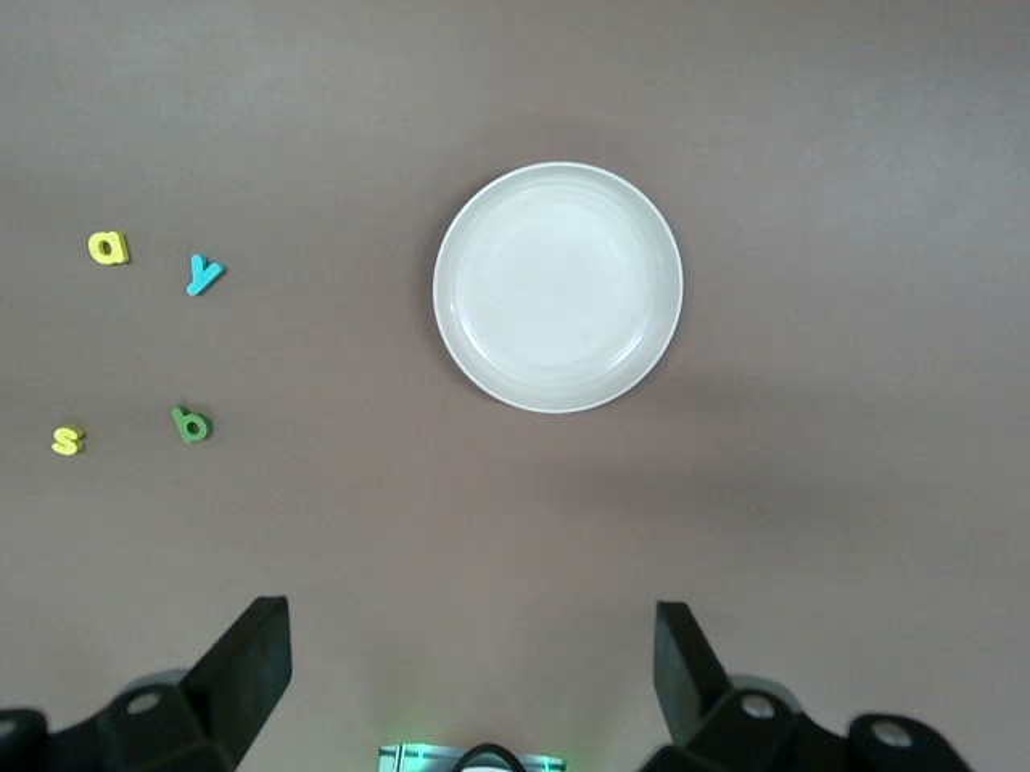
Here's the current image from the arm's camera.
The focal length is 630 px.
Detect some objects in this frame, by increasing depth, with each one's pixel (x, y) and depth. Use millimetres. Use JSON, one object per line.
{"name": "yellow letter a", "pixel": [110, 248], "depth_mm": 494}
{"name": "white plate", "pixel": [557, 287], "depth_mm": 510}
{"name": "green letter b", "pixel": [192, 427], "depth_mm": 538}

